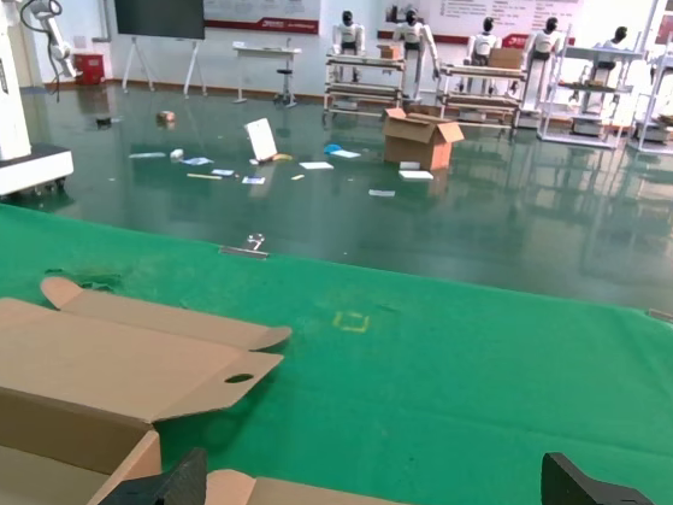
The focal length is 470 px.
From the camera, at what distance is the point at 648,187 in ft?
14.047

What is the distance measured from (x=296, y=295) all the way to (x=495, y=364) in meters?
0.255

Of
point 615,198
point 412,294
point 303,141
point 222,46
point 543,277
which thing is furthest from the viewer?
point 222,46

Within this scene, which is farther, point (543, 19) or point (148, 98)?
point (148, 98)

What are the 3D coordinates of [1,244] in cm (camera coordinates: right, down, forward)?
(-49.1, -1.2, 69.4)

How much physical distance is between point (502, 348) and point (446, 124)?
3942 millimetres

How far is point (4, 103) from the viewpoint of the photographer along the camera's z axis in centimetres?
272.7

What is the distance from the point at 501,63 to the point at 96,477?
21.201 ft

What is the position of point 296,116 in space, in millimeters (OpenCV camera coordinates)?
(-511, -1753, 6130)

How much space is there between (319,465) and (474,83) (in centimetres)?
636.9

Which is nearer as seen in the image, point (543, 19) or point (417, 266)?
point (417, 266)

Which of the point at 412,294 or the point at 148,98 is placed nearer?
the point at 412,294

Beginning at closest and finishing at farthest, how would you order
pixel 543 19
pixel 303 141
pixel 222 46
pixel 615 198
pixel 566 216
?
pixel 566 216 < pixel 615 198 < pixel 303 141 < pixel 543 19 < pixel 222 46

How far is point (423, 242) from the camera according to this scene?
291.2 cm

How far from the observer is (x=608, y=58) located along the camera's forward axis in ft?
17.484

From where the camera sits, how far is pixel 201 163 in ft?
13.370

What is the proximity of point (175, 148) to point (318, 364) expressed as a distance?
4.398 m

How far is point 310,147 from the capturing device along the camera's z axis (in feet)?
15.898

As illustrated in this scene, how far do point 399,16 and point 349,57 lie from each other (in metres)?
0.795

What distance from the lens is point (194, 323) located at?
53.2 cm

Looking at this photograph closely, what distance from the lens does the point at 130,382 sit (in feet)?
1.238

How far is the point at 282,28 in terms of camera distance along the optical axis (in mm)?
6250

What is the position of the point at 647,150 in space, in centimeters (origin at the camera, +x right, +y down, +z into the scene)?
(368.7, -121.5, 549.7)
